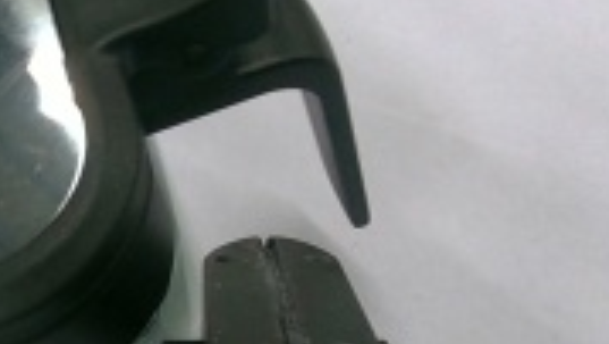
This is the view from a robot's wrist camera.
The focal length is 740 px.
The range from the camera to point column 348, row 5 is 19.7 centimeters.
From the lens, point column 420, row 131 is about 17.5 centimeters away.
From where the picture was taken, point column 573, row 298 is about 15.1 centimeters away.
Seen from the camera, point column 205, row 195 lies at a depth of 17.0 centimeters.
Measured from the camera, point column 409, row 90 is 18.1 centimeters away.
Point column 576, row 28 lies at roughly 18.7 centimeters from the camera.
